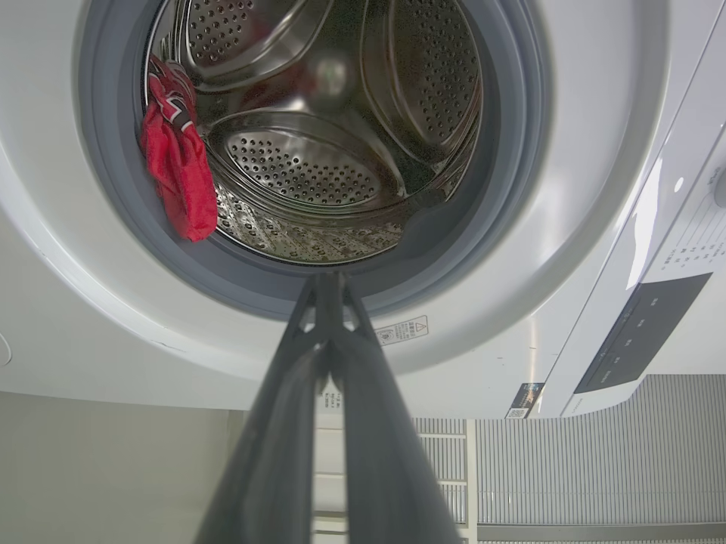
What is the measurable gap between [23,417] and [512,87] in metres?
0.790

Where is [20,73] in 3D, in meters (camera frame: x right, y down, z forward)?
(-0.246, -0.143, 0.237)

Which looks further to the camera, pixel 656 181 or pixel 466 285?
pixel 466 285

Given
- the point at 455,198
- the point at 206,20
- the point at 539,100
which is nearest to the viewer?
the point at 539,100

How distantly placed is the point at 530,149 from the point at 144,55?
1.079 feet

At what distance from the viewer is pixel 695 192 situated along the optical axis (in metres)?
0.293

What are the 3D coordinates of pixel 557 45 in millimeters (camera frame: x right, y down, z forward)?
(126, -147, 243)

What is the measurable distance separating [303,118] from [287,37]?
0.124 meters

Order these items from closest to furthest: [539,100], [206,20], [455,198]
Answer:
[539,100] → [455,198] → [206,20]

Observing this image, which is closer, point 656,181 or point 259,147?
point 656,181

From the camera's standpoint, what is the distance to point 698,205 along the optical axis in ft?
0.989

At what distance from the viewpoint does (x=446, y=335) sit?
0.387 metres

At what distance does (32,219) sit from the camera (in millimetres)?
294

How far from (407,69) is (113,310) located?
1.715 ft

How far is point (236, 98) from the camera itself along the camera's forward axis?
60.5 cm

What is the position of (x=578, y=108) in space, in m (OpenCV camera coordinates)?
(0.150, -0.114, 0.265)

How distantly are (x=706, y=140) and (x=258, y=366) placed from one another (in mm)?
432

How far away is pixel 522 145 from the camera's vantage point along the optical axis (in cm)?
28.0

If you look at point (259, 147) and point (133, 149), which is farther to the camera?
point (259, 147)

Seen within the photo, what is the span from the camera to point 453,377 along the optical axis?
1.315 ft

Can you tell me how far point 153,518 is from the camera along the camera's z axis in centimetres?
94.6

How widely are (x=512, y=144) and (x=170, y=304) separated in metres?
0.341

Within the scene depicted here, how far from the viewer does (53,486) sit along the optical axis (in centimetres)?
60.0
